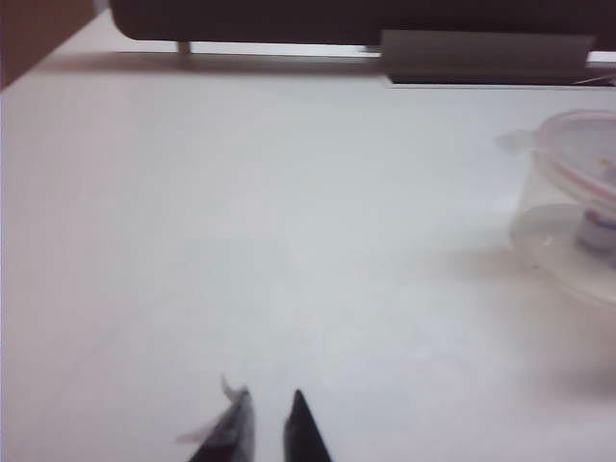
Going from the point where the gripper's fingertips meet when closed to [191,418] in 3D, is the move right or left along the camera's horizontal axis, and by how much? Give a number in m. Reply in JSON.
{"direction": "left", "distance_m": 0.052}

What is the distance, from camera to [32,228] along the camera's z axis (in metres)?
0.33

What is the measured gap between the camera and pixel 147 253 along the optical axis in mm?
313

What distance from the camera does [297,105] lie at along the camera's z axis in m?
0.56

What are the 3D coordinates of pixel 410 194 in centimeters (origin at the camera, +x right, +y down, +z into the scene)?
(8.6, -3.4, 39.8)

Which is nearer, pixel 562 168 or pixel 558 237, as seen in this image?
pixel 562 168

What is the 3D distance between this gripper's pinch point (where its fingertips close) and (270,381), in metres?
0.14

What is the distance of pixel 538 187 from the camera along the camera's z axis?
42.0cm

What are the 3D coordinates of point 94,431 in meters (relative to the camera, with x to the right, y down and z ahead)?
(-0.104, 0.094, 0.206)

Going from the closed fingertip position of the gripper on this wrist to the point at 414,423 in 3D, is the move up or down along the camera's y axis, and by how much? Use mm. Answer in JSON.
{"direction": "down", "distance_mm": 57}

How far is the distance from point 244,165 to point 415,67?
414 mm

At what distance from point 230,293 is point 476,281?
0.17 meters

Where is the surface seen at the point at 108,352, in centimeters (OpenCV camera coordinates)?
(-11.5, 6.7, 24.3)

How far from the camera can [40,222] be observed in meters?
0.34

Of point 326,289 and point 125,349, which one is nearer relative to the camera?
point 125,349

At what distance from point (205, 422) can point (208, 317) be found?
0.07 m

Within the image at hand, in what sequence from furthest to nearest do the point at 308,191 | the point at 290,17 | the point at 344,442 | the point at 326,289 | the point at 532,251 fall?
the point at 290,17 → the point at 308,191 → the point at 532,251 → the point at 326,289 → the point at 344,442

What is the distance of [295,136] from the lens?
19.14 inches

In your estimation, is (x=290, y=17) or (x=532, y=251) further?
(x=290, y=17)

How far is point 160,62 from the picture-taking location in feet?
2.19

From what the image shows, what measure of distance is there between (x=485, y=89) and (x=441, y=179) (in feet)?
0.99

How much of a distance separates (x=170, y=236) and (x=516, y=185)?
0.32 metres

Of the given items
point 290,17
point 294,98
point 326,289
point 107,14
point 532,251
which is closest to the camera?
point 326,289

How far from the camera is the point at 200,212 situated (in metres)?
0.36

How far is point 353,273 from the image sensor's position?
0.31 meters

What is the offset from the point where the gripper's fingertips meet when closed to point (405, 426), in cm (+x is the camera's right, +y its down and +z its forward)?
(5.3, 5.8, 12.1)

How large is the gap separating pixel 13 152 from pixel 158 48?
1.233 feet
